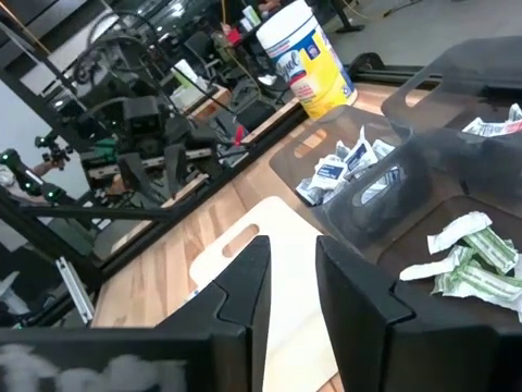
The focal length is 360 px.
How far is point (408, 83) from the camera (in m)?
0.44
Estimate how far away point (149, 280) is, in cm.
66.6
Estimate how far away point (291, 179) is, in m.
0.53
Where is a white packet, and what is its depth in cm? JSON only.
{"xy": [472, 222], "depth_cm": 31.0}
